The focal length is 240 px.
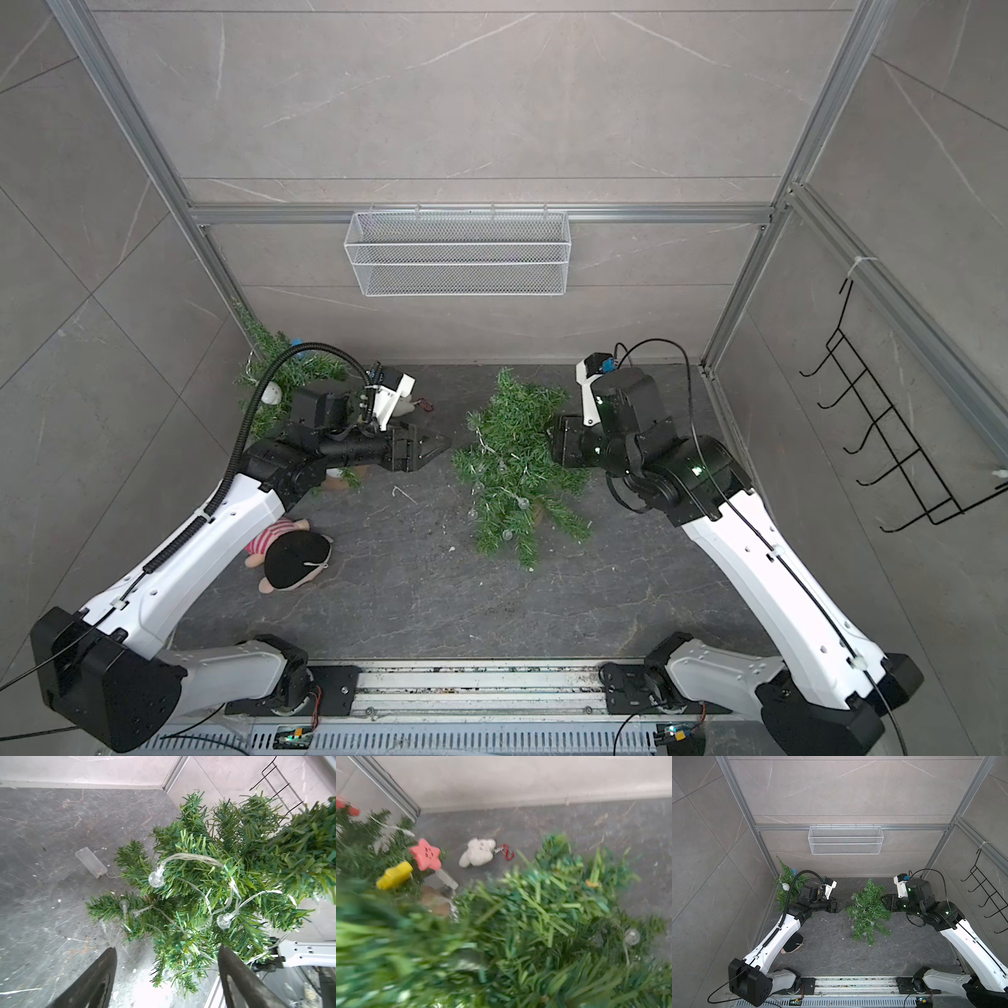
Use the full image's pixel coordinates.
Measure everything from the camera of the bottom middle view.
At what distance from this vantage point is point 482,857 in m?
0.59

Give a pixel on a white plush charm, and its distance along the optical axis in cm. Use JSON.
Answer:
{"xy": [478, 851], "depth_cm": 59.9}

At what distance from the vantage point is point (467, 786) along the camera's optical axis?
735 millimetres

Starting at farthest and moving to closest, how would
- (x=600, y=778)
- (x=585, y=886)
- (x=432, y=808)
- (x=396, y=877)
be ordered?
1. (x=432, y=808)
2. (x=600, y=778)
3. (x=396, y=877)
4. (x=585, y=886)

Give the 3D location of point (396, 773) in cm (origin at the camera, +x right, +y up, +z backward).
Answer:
(-30.7, 29.2, -80.5)

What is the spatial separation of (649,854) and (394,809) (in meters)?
0.79

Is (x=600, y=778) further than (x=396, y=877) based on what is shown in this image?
Yes

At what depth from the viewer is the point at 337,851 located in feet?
1.34

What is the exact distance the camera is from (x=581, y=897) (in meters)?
0.12

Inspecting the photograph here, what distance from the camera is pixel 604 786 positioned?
1.816 feet

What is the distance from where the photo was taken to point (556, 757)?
1.795ft

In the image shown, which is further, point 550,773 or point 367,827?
point 550,773

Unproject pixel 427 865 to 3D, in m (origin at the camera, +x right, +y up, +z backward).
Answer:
(-0.134, 0.024, -0.470)

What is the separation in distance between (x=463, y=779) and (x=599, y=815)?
0.39 m

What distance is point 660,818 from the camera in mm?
460

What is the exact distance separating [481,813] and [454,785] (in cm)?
11.3

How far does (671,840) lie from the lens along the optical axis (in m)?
0.43

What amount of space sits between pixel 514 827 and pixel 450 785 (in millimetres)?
250
